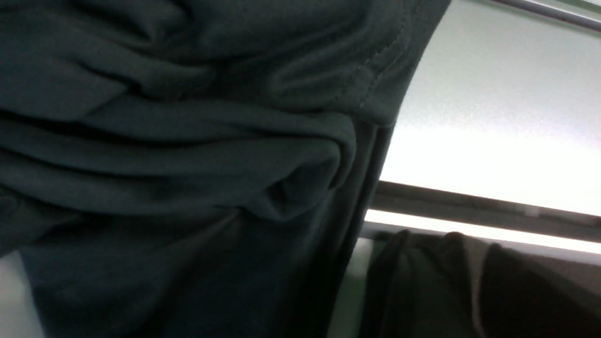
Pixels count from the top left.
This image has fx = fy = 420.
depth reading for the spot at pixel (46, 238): 11.0 centimeters
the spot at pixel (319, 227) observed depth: 12.6 centimeters
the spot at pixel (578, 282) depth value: 16.5 centimeters
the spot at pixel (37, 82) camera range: 8.4 centimeters
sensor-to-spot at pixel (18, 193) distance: 10.0 centimeters
